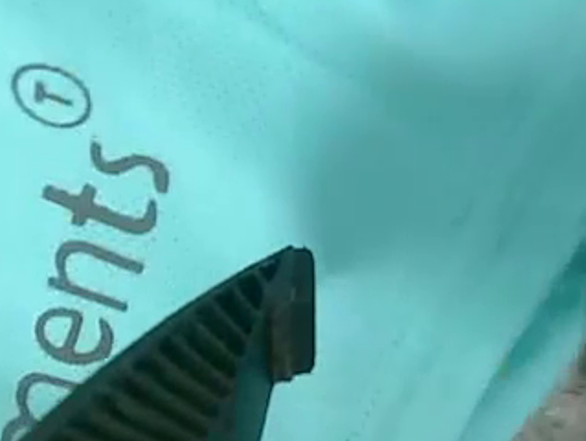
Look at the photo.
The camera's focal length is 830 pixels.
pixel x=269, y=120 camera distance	14.1cm.
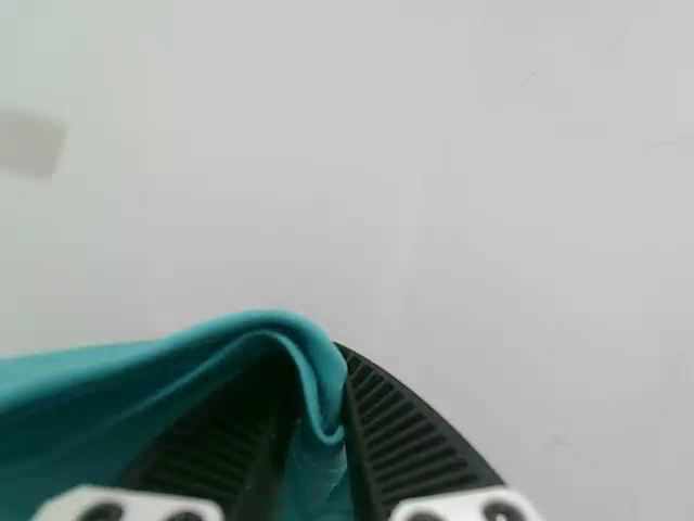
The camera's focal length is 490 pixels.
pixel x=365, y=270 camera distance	69.5cm.
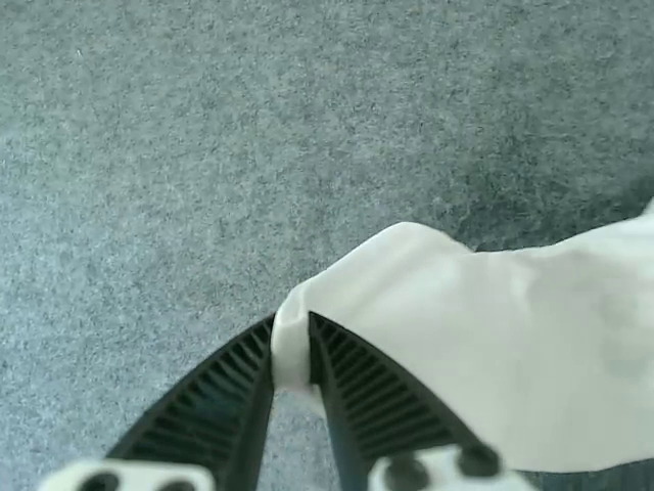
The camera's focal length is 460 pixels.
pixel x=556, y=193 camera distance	28.1cm.
